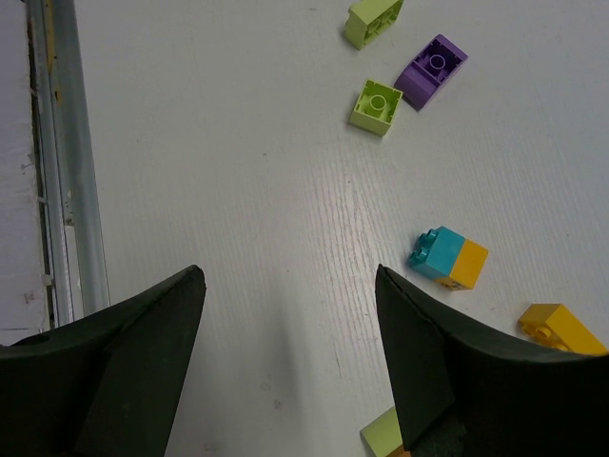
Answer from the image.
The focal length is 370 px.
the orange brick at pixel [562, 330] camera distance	10.2 inches.
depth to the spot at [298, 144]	12.0 inches.
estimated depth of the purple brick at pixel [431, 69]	12.0 inches.
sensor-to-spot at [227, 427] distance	10.3 inches.
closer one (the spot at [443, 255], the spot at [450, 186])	The spot at [443, 255].
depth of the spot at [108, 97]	12.0 inches.
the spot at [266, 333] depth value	10.9 inches.
